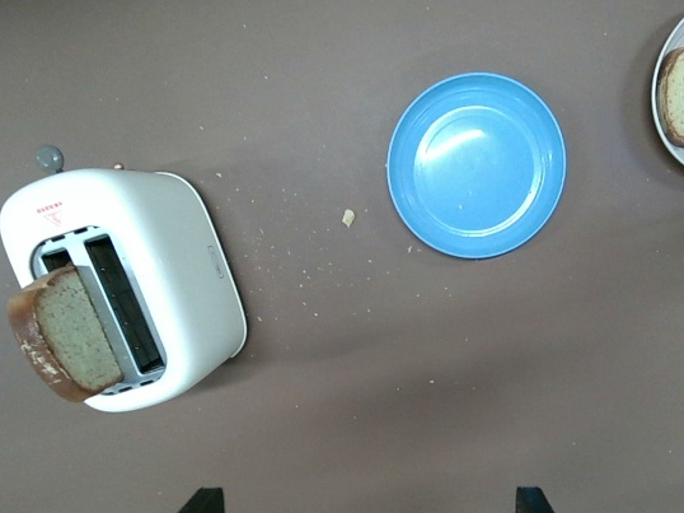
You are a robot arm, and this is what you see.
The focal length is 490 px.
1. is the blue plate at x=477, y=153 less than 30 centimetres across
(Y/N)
Y.
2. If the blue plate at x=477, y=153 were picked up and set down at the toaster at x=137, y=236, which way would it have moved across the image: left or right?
left
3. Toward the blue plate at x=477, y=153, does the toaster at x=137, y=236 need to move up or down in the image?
up
